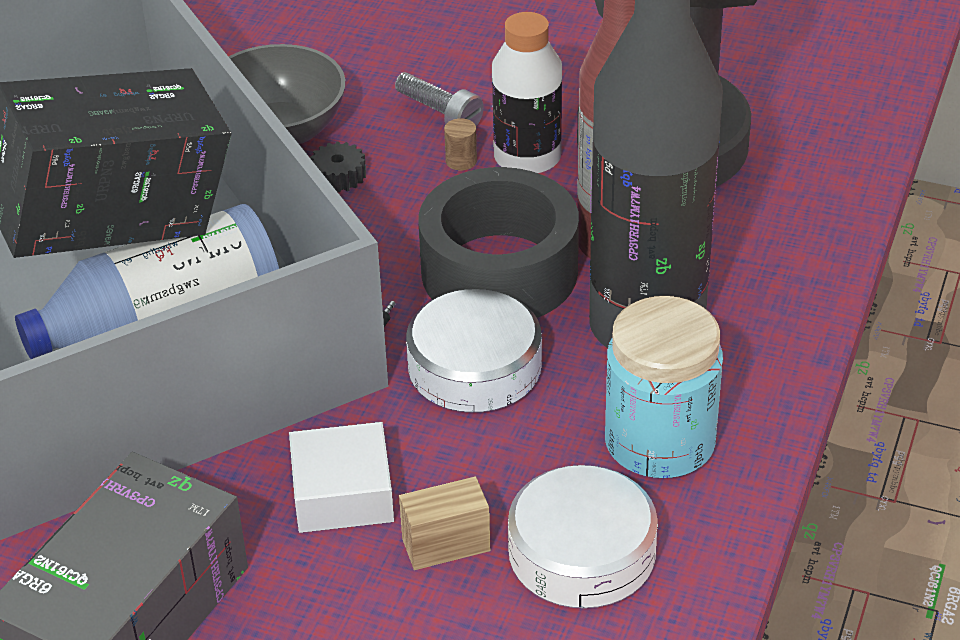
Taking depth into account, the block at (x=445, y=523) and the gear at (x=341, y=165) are 36 centimetres apart.
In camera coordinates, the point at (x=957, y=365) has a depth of 247 centimetres.
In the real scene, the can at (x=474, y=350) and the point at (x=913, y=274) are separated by 150 centimetres, point to point.
